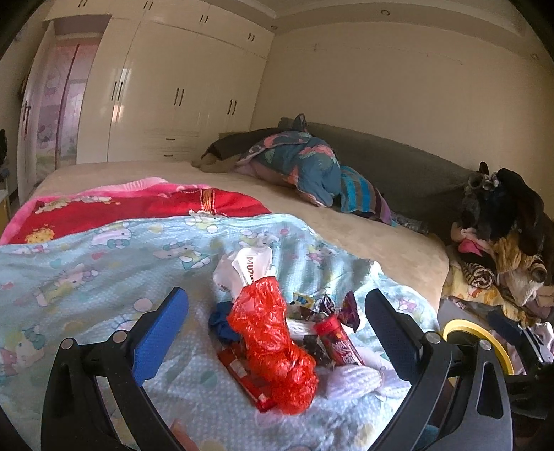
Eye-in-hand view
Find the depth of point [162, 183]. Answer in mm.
742
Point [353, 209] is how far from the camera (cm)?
118.8
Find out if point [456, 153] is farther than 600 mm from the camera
Yes.
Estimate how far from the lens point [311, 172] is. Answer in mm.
1111
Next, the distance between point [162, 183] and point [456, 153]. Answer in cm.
209.8
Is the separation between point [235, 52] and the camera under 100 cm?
No.
